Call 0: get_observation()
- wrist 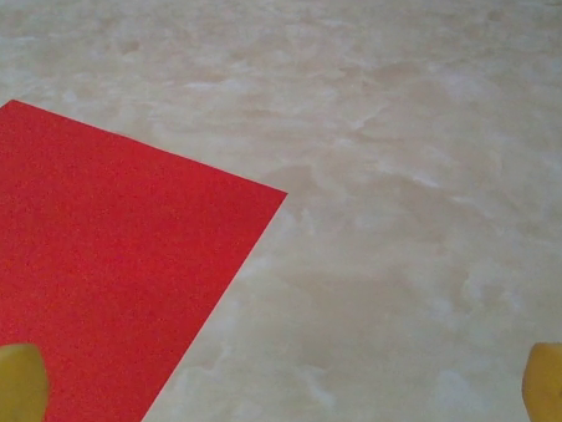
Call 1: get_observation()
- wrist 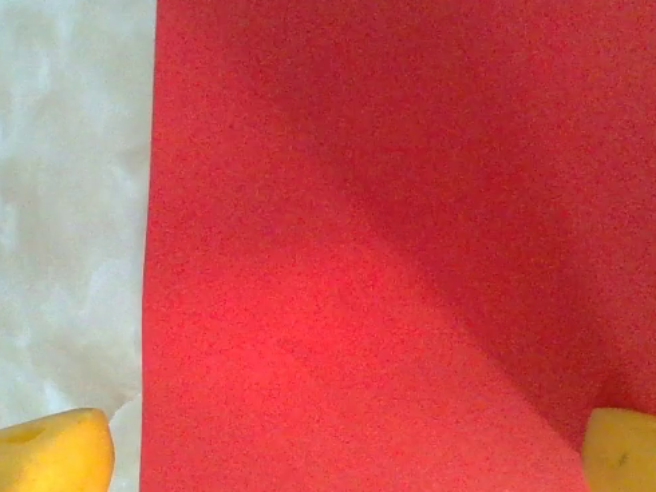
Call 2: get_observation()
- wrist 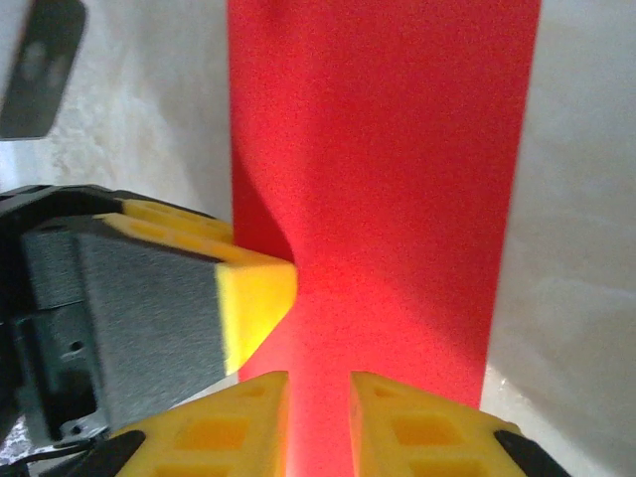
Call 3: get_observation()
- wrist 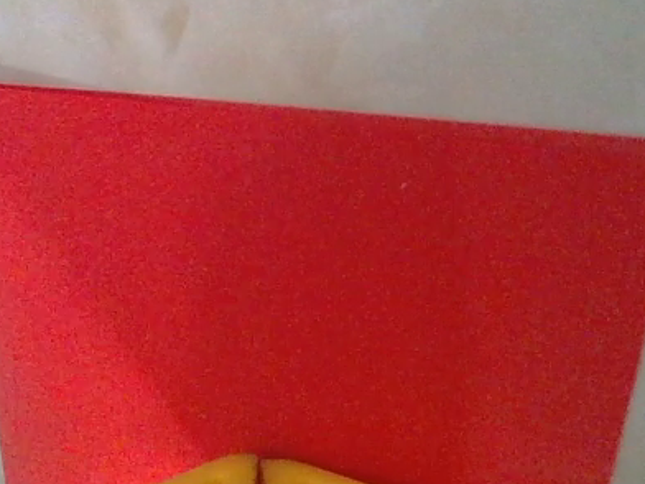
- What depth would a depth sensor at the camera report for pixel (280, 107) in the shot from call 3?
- Approximately 7.4 centimeters.
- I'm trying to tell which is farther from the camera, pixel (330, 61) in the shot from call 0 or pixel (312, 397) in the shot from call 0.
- Pixel (330, 61) in the shot from call 0 is farther.
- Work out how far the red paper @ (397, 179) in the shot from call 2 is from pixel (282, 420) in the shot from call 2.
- About 6.7 centimeters.
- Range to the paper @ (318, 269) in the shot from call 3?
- It's 7.7 centimeters away.
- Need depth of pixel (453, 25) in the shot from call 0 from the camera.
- About 35.6 centimeters from the camera.
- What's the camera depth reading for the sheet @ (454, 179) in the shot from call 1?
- It's roughly 9.9 centimeters from the lens.
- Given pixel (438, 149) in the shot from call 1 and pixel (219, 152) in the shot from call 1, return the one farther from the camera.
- Pixel (219, 152) in the shot from call 1 lies farther out.
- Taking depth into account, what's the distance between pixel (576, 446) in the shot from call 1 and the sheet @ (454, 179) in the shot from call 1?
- They're about 5.4 centimeters apart.
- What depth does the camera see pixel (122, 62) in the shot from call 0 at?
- Estimated at 33.1 centimeters.
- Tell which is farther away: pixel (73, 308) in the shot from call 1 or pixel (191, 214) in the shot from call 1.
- Pixel (73, 308) in the shot from call 1 is more distant.
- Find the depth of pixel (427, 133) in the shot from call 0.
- Approximately 27.6 centimeters.
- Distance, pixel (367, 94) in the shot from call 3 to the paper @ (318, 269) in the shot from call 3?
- Roughly 2.1 centimeters.
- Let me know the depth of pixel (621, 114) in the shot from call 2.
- It's roughly 7.1 centimeters from the lens.
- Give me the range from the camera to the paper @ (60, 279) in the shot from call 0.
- 21.7 centimeters or so.
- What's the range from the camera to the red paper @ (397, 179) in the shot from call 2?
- It's 10.7 centimeters away.
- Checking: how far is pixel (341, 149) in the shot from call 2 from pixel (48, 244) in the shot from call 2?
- It's about 8.2 centimeters.
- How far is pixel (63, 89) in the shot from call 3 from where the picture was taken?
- Somewhere near 8.9 centimeters.
